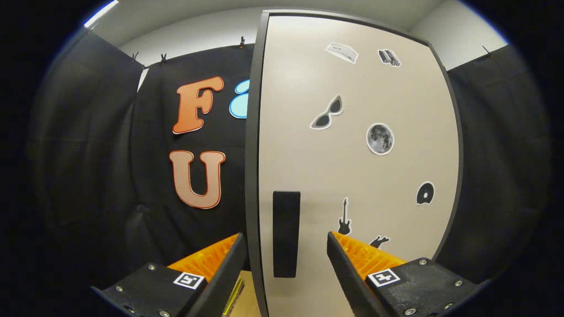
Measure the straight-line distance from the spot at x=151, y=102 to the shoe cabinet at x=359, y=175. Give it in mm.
999
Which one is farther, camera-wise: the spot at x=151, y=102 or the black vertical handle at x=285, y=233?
spot at x=151, y=102
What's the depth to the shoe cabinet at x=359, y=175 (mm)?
200
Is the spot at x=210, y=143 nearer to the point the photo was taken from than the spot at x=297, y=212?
no
